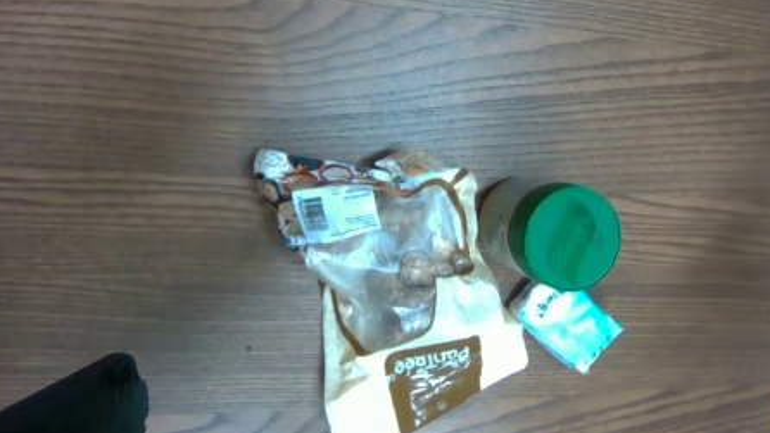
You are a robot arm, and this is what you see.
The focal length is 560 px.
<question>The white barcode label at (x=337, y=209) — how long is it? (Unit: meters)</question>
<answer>0.05</answer>
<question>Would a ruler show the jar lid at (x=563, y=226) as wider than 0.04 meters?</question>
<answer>Yes.</answer>
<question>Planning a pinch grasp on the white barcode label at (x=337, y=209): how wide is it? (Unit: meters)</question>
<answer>0.03</answer>
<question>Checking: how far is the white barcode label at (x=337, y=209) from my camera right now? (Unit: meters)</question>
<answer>0.35</answer>
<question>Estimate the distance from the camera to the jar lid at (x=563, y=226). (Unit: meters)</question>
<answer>0.34</answer>
